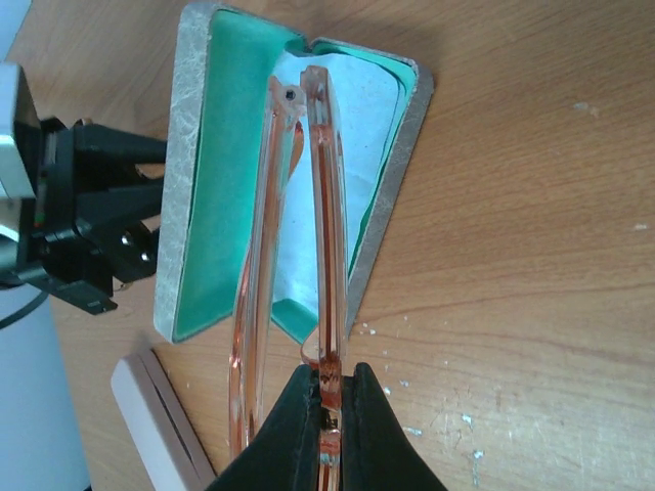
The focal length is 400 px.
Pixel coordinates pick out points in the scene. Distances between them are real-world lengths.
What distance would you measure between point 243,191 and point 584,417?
177 millimetres

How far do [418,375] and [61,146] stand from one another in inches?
8.80

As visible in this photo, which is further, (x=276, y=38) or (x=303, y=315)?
(x=303, y=315)

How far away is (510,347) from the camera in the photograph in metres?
0.174

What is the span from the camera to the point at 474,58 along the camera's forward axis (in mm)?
164

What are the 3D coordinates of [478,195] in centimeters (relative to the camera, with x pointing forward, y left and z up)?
(17.2, -6.5, 2.1)

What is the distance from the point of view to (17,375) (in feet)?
2.128

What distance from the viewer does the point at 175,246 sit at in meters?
0.182

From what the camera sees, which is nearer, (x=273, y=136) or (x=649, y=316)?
(x=273, y=136)

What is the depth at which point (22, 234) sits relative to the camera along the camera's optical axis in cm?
18.7

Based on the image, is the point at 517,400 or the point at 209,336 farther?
the point at 209,336

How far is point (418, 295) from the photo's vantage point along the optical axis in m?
0.200

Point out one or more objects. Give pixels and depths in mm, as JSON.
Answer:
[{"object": "reddish-brown sunglasses", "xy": [324, 236], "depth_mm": 103}, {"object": "open grey case", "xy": [188, 153], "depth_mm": 163}]

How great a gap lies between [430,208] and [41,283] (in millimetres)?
188

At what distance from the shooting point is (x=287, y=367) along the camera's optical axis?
275 millimetres

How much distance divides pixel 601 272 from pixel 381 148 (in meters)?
0.101

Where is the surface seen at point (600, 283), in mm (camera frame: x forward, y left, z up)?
(148, -102, -15)

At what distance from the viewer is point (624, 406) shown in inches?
5.89
